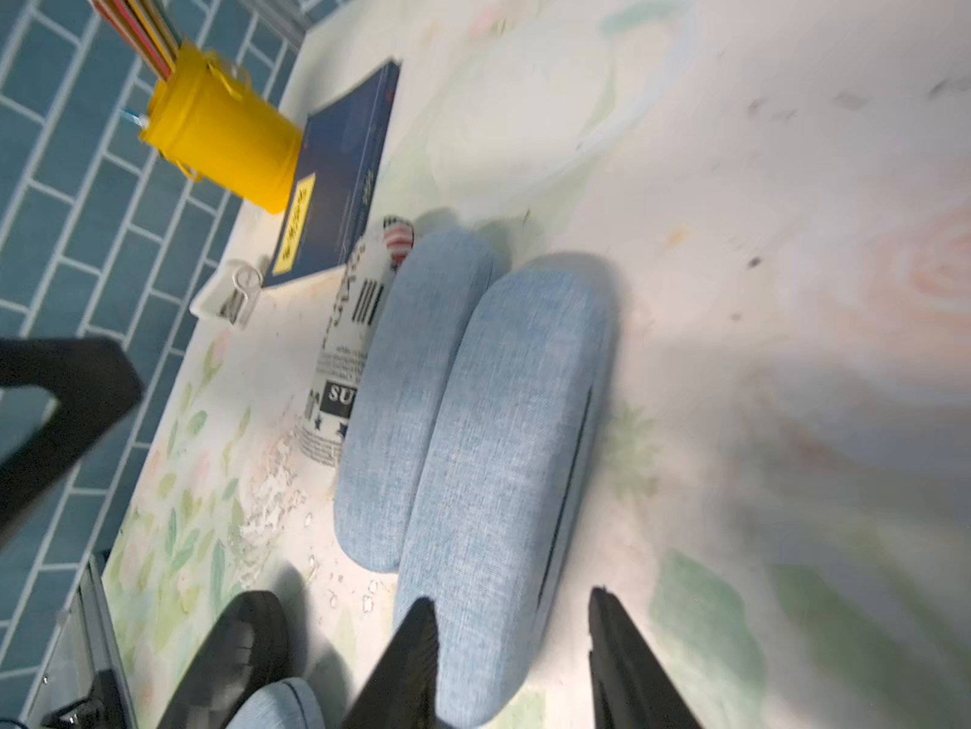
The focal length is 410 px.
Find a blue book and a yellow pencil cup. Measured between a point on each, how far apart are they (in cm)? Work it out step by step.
Blue book: pixel (343, 140), depth ≈ 36.8 cm
Yellow pencil cup: pixel (218, 130), depth ≈ 37.2 cm
Difference in the image plane ≈ 11.7 cm
Depth difference = 37.2 − 36.8 = 0.4 cm
Distance = √(difference in the image plane² + depth difference²) = √(11.7² + 0.4²) = 11.7 cm
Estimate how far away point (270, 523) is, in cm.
29.8
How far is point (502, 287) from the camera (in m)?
0.17
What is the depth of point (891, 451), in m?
0.12
